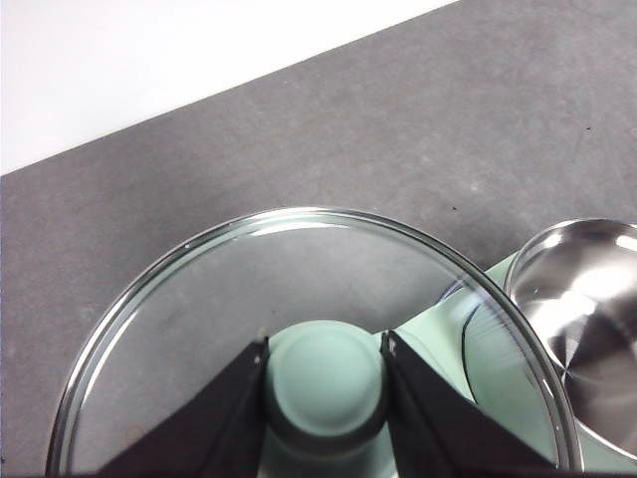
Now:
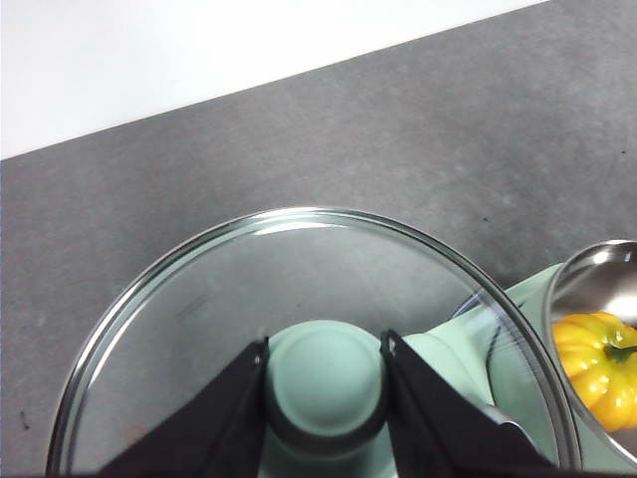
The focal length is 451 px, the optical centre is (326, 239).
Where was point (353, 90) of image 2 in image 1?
[314, 89]
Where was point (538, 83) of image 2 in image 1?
[499, 66]
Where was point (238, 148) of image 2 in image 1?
[201, 159]
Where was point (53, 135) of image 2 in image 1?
[10, 163]
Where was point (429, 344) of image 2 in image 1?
hidden
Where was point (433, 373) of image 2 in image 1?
on the gripper
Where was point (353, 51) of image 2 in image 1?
[311, 50]
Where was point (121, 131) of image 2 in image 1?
[81, 152]
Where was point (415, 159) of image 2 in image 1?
[380, 154]
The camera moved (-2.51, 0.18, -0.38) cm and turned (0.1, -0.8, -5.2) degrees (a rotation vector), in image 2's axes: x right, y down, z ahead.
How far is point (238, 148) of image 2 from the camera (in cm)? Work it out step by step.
In image 1: (201, 159)
Lens distortion: small
Corrected for the turn = (201, 159) rotated by (-0.1, 0.8, 5.2) degrees = (215, 149)
Shift in x = 215 - 238 = -23 px
Pixels from centre = 215 - 326 = -111 px
Depth = (focal length · move right - pixels from centre · move ahead) / shift = (451 · (-2.51) - (-111) · (-0.38)) / (-23) = (-1132.01 - 42.18) / (-23) = -1174.19 / (-23) = 51.1 cm
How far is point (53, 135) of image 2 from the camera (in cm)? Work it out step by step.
In image 1: (10, 163)
Lens distortion: small
Corrected for the turn = (10, 163) rotated by (-0.1, 0.8, 5.2) degrees = (27, 137)
Shift in x = 27 - 53 = -26 px
Pixels from centre = 27 - 326 = -299 px
Depth = (focal length · move right - pixels from centre · move ahead) / shift = (451 · (-2.51) - (-299) · (-0.38)) / (-26) = (-1132.01 - 113.62) / (-26) = -1245.63 / (-26) = 47.9 cm
